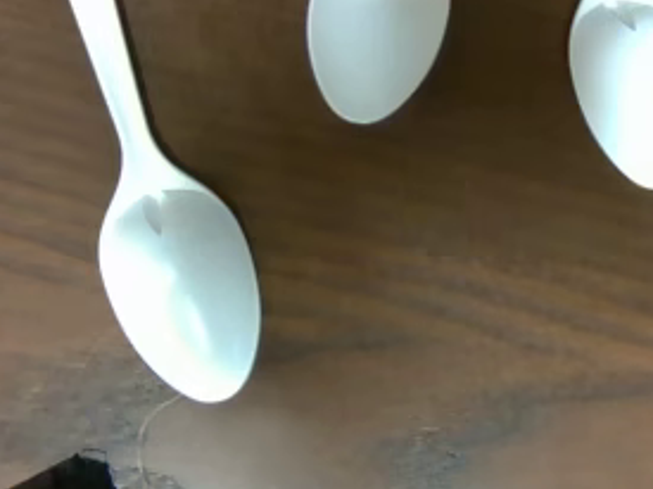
Operator: please estimate depth for the point at (165, 331)
(Unit: inches) No need to be exact. Format: JSON
Robot: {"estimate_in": 8}
Operator: How much distance separates the camera from the point at (150, 229) (inches)? No need to be exact. Format: JSON
Robot: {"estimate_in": 8}
Operator: Give me the depth of the point at (48, 3). (Unit: inches) No need to be exact. Format: JSON
Robot: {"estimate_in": 9}
Operator: So how far is the point at (165, 331) from the point at (416, 452) (inches)? No need to be exact. Format: JSON
Robot: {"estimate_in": 3}
Operator: What is the distance between the point at (13, 345) and the point at (29, 456), measured point to point (inches)? No need to be exact. Format: JSON
Robot: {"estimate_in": 1}
Operator: Is the point at (29, 456) less than 16 in out from the lens? Format: JSON
Robot: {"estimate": true}
Operator: Let me know whether the point at (96, 297) is farther from the camera than 4.1 in. Format: JSON
Robot: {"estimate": true}
Operator: Camera distance of the point at (13, 345) (inches)? No need to be exact. Format: JSON
Robot: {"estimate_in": 8}
